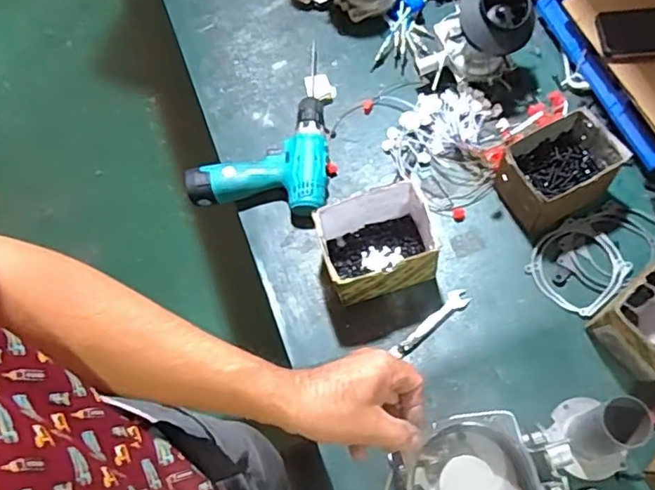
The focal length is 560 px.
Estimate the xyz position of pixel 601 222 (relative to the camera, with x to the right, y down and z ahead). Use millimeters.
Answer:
(392, -31, 763)

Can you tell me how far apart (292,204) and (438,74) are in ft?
1.02

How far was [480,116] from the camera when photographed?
0.85 meters

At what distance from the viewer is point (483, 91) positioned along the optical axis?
871 mm

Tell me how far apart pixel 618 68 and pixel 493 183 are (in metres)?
0.24

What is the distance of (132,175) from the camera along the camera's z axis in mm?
1770

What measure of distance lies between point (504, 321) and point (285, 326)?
0.990 feet

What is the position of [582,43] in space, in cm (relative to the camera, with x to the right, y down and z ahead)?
(39.3, -30.7, 83.6)

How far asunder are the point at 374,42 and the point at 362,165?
0.23 meters

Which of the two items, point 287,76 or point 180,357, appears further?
point 287,76

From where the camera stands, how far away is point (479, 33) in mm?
789

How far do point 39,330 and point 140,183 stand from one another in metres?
1.44

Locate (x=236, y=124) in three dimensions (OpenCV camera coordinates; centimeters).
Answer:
(-13.9, -19.0, 92.7)

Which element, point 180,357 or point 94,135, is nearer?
point 180,357

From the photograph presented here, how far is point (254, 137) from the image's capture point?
0.90 m

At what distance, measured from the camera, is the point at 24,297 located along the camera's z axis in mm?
379

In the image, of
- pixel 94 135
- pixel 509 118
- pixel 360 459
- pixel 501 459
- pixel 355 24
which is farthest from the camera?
pixel 94 135

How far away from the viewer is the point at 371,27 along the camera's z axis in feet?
3.15

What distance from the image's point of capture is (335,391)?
0.44 meters

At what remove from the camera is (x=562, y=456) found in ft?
1.65

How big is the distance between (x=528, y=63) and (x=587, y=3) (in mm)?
120

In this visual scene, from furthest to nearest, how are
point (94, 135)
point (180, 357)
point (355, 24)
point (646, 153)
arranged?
point (94, 135), point (355, 24), point (646, 153), point (180, 357)

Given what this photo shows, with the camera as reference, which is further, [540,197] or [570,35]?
[570,35]
